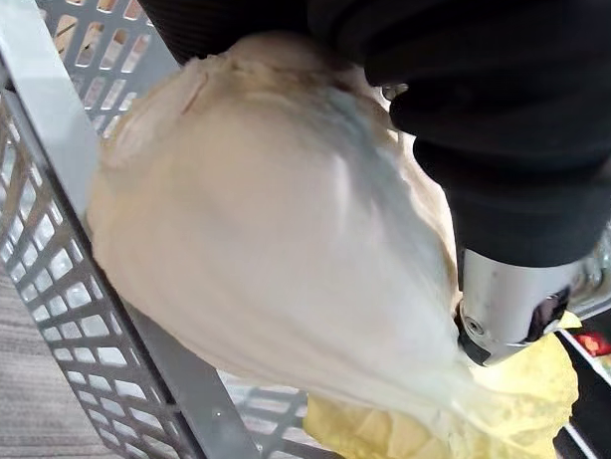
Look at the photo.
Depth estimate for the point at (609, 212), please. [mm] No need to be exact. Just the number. 56
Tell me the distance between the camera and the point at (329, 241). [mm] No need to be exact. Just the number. 83
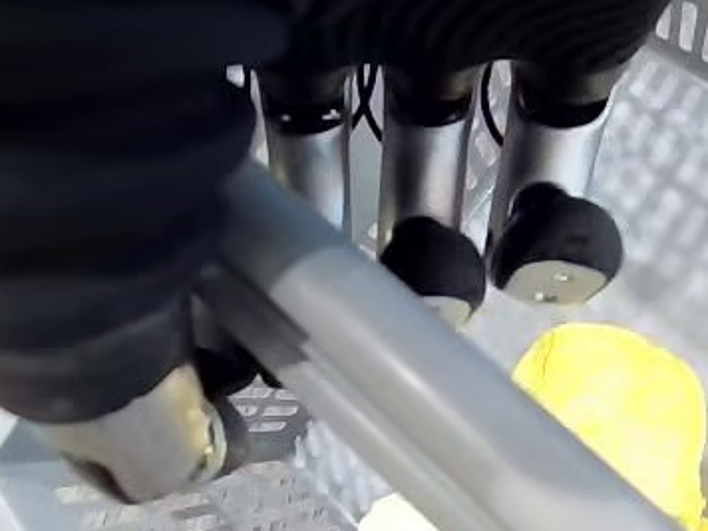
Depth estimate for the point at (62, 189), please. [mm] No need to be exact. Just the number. 51
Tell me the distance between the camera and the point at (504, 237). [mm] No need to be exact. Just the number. 126
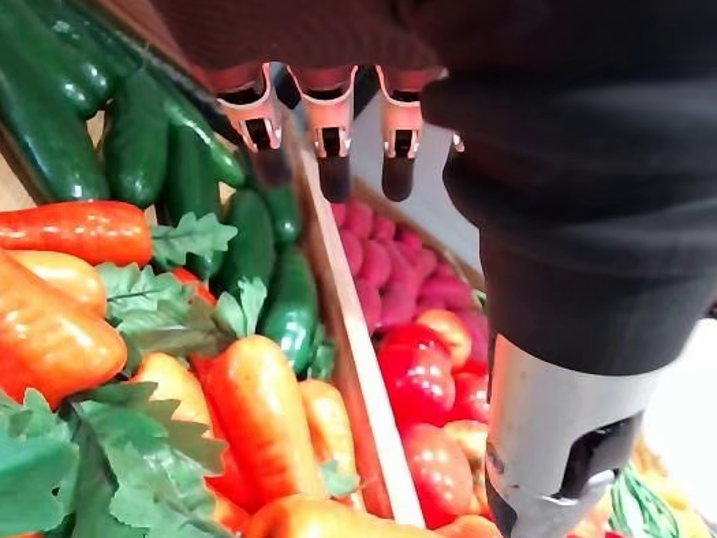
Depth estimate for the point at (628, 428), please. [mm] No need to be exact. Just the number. 78
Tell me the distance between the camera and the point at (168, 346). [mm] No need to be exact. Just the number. 232
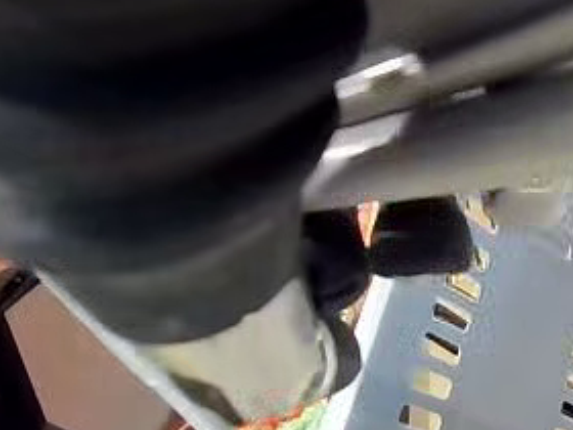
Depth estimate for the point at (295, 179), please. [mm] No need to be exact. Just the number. 68
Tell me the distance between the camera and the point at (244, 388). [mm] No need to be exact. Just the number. 94
